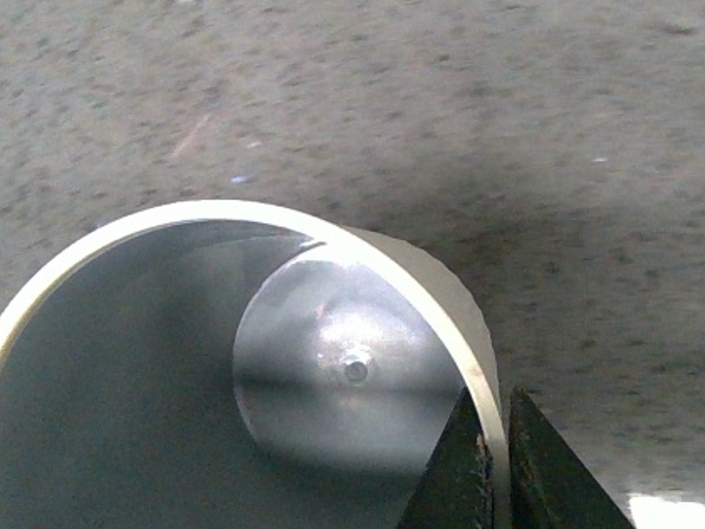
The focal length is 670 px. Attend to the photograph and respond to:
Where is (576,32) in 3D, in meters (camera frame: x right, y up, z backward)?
(0.070, 0.073, -0.203)

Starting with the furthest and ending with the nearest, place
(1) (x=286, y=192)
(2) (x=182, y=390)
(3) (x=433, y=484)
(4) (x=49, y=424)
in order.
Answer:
(1) (x=286, y=192)
(2) (x=182, y=390)
(4) (x=49, y=424)
(3) (x=433, y=484)

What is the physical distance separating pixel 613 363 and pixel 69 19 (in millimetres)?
231

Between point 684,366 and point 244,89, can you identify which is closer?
point 684,366

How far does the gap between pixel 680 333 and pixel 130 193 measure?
18.8 cm

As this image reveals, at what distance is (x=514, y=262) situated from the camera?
20.1 centimetres

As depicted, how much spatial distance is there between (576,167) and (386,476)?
0.11m

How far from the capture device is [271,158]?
229mm

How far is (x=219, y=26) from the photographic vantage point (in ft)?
0.79

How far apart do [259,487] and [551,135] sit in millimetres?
131

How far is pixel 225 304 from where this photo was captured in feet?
0.52

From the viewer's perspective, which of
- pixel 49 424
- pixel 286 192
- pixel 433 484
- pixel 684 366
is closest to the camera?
pixel 433 484

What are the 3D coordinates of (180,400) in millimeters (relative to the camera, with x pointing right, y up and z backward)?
(-37, -29, -148)

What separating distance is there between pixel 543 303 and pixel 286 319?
7.9 centimetres

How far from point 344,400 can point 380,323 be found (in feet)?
0.07

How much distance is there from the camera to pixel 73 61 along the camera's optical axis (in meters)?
0.26

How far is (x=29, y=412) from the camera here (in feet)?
0.35

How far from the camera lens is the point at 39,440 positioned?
109 mm

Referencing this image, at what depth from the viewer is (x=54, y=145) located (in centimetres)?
25.7

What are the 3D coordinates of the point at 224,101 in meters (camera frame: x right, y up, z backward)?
(-0.044, 0.057, -0.237)

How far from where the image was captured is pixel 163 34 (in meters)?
0.25

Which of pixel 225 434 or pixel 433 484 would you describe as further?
pixel 225 434

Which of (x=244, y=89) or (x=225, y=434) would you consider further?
(x=244, y=89)
